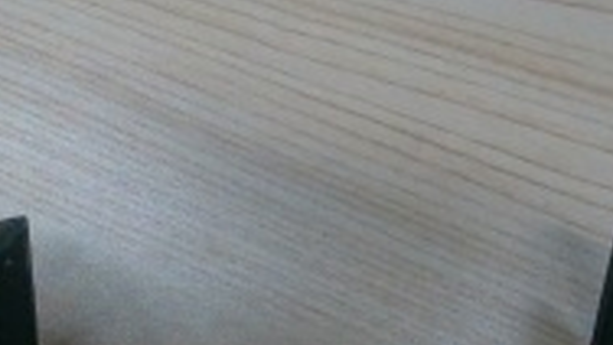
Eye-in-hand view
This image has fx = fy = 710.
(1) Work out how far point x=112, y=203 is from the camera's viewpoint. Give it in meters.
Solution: About 0.111 meters
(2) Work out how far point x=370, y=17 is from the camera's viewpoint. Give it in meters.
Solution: About 0.135 meters
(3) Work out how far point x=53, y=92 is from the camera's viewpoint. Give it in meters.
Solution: About 0.122 meters
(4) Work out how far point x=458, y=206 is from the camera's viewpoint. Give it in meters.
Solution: About 0.115 meters
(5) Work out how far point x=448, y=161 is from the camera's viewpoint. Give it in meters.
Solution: About 0.120 meters
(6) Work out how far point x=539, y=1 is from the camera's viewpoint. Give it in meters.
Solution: About 0.140 meters
